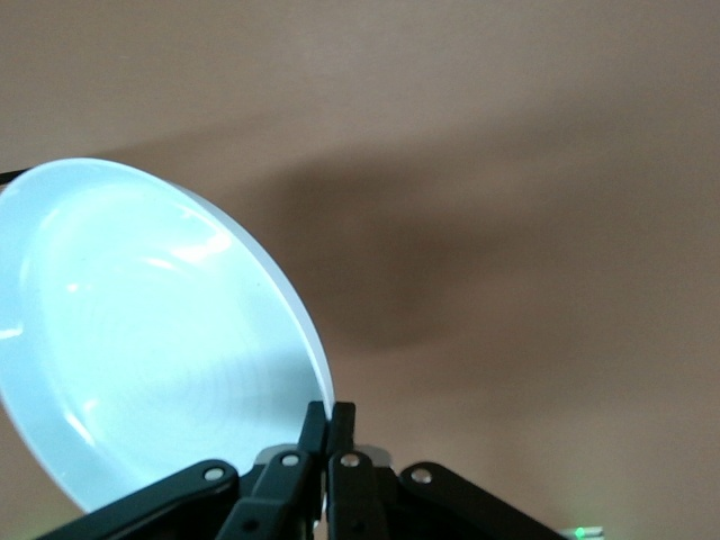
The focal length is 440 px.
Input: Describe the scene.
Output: A black gripper is holding a shiny, pale bluish-white round dish by its rim. Behind it is a plain brownish surface with soft, blurry shadows. A small green light shows near the bottom right.
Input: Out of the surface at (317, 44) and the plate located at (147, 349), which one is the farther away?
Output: surface at (317, 44)
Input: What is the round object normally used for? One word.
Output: Serving
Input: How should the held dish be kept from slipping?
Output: Grip the rim firmly but gently.
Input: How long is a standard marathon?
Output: A standard marathon is about 42.2 kilometres long.
